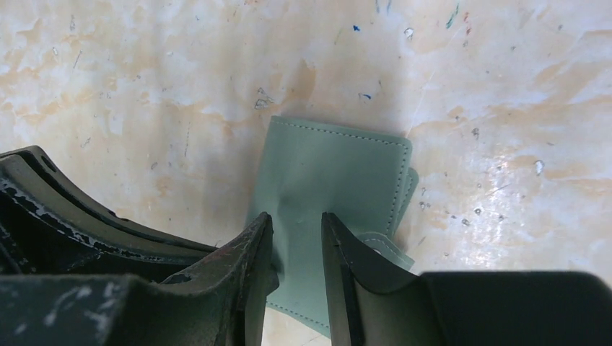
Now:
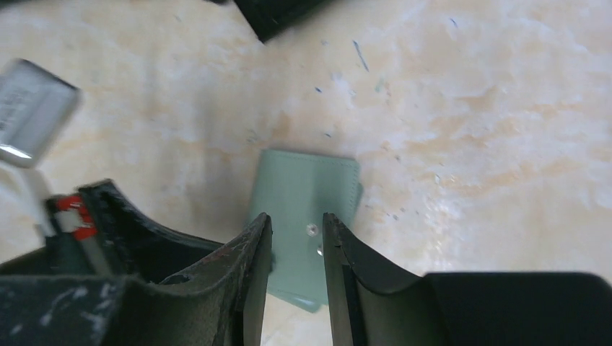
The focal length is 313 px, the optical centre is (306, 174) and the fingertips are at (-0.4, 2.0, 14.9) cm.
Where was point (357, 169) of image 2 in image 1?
[407, 149]
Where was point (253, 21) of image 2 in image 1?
out of view
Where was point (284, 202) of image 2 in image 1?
[297, 191]
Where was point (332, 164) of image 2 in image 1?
[368, 141]
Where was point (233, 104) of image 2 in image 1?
[237, 53]
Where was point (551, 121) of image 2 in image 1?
out of view
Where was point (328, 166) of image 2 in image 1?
[361, 143]
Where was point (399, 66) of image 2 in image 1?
out of view
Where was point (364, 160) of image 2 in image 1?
[420, 135]
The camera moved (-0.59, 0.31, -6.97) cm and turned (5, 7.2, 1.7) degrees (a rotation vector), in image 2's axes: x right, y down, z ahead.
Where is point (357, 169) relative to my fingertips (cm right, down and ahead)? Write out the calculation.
Same point in image 1: (407, 149)
Lens distortion: small
Without the rotation = (407, 149) rotated by (-5, -7.2, -1.7) degrees = (364, 174)
Parallax in x = 364 - 357 = 7 px, too small to triangulate
Depth ≈ 22.2 cm
Right of the camera = (x - centre x) · depth / focal length = (357 - 306) · 22.2 / 313 = 3.6 cm
Down from the camera = (y - centre y) · depth / focal length = (169 - 174) · 22.2 / 313 = -0.4 cm
Offset = (right, down, depth) - fingertips = (3.6, -0.4, 22.2) - (-0.4, 2.0, 14.9) = (4.0, -2.4, 7.3) cm
Between the fingers? no
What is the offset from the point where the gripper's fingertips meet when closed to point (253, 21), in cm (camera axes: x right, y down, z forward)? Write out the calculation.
Same point in image 1: out of view, so can't triangulate
Depth ≈ 19.8 cm
Right of the camera = (x - centre x) · depth / focal length = (253 - 306) · 19.8 / 313 = -3.4 cm
Down from the camera = (y - centre y) · depth / focal length = (21 - 174) · 19.8 / 313 = -9.7 cm
Offset = (right, down, depth) - fingertips = (-3.4, -9.7, 19.8) - (-0.4, 2.0, 14.9) = (-3.0, -11.7, 4.9) cm
Between the fingers? no
